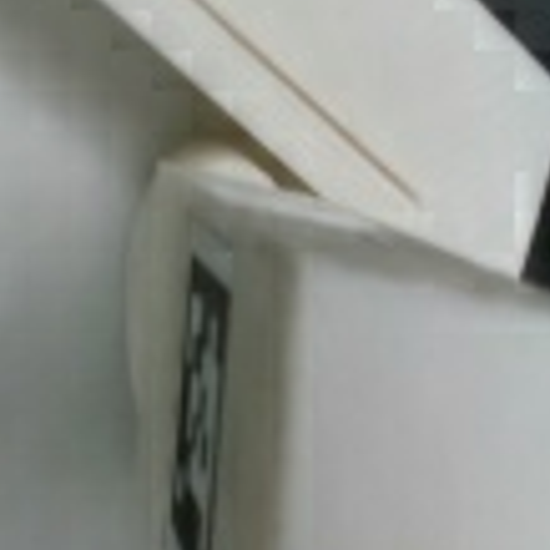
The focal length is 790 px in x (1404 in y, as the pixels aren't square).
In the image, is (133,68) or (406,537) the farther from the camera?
(133,68)

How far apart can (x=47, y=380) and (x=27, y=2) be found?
4.1 cm

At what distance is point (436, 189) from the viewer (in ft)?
0.454

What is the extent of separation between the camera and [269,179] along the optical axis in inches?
5.44

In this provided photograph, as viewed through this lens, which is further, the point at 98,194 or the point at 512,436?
the point at 98,194

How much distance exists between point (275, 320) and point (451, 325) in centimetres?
1.5

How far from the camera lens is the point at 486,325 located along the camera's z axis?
6.8 cm

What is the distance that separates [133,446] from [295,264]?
0.101m

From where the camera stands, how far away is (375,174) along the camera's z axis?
0.136 m

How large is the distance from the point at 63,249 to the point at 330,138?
5.5 centimetres

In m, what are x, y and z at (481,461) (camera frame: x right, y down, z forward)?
(0.018, 0.009, 0.069)

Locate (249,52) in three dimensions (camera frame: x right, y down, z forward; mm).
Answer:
(-4, -20, 129)

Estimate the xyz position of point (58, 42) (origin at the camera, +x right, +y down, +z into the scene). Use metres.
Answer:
(-0.041, -0.024, 0.149)

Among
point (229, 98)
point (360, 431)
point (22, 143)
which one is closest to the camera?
point (360, 431)

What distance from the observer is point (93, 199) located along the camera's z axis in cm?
15.3

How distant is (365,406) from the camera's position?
67mm

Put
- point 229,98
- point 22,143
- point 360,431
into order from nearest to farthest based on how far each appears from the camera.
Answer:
point 360,431 → point 229,98 → point 22,143

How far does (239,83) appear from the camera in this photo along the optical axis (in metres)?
0.129

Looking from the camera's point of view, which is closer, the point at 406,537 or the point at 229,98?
the point at 406,537

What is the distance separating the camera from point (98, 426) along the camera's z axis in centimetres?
15.8

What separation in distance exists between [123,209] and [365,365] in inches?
3.80

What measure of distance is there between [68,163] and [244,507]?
0.092 meters

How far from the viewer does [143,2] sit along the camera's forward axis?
0.125 m
